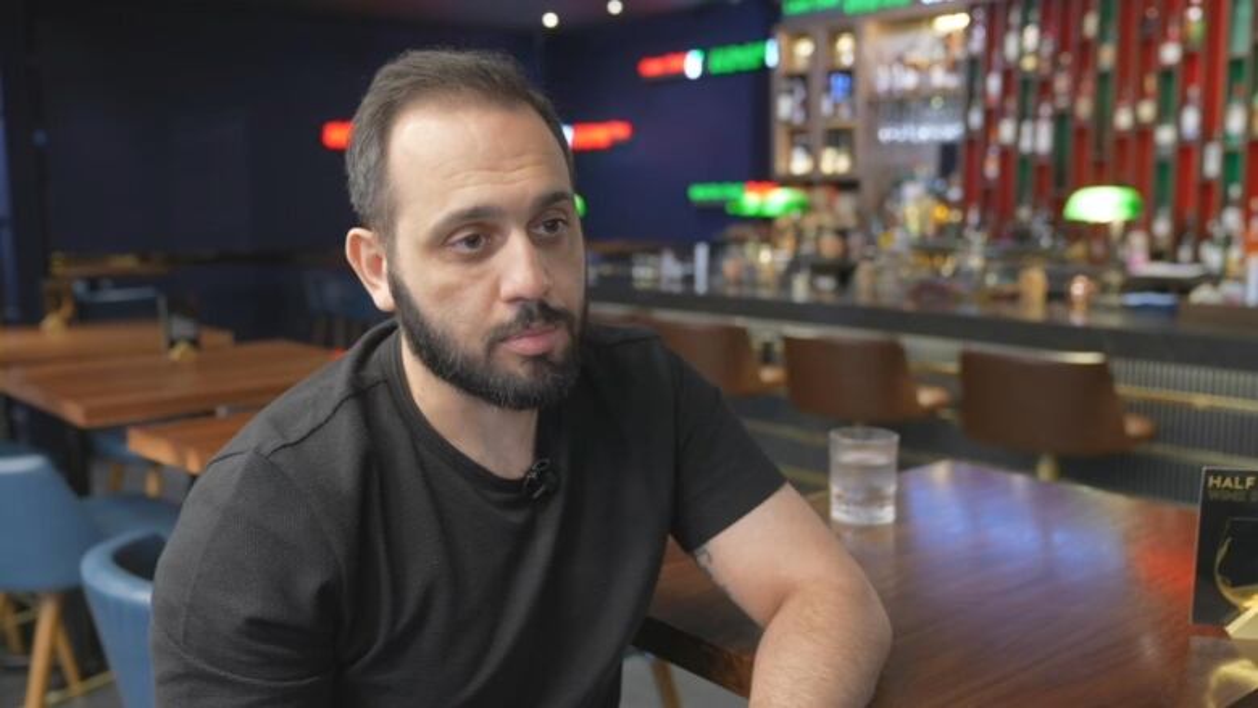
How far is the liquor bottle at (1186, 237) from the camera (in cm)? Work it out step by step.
Endpoints: (1186, 219), (1186, 262)
Real size ≈ 26.5 cm
Size in the image = 262 - 219 = 43 px
Focal length ≈ 1150 px
Distance from the camera = focal length × real size / size in the image = 1150 × 26.5 / 43 = 708.7 cm
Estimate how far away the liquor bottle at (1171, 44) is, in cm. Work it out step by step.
Endpoints: (1172, 18), (1172, 65)
Real size ≈ 30.6 cm
Size in the image = 65 - 18 = 47 px
Distance from the camera = focal length × real size / size in the image = 1150 × 30.6 / 47 = 748.7 cm
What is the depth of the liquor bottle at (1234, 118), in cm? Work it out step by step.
Endpoints: (1238, 84), (1235, 145)
Real size ≈ 37.6 cm
Size in the image = √((1238 - 1235)² + (145 - 84)²) = 61 px
Distance from the camera = focal length × real size / size in the image = 1150 × 37.6 / 61 = 708.9 cm
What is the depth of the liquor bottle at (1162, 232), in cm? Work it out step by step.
Endpoints: (1161, 207), (1161, 260)
Real size ≈ 34.8 cm
Size in the image = 260 - 207 = 53 px
Distance from the camera = focal length × real size / size in the image = 1150 × 34.8 / 53 = 755.1 cm
